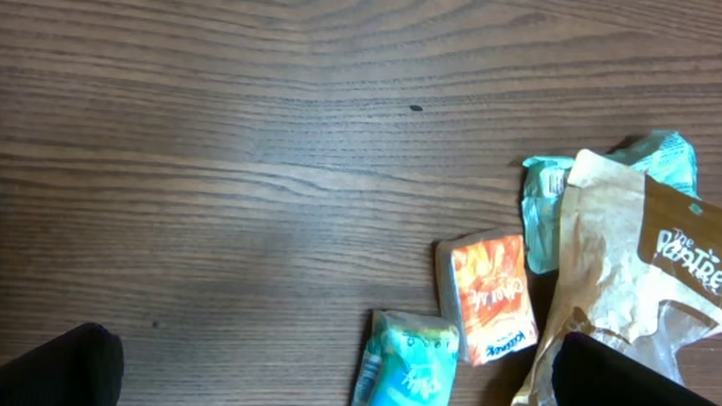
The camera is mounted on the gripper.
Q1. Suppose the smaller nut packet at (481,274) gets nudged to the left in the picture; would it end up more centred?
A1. Yes.

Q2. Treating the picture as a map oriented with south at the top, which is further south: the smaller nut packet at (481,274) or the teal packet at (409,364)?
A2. The smaller nut packet.

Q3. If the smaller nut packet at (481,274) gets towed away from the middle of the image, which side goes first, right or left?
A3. Right.

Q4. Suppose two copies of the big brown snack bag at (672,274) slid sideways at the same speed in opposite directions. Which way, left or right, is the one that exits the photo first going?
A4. Right.

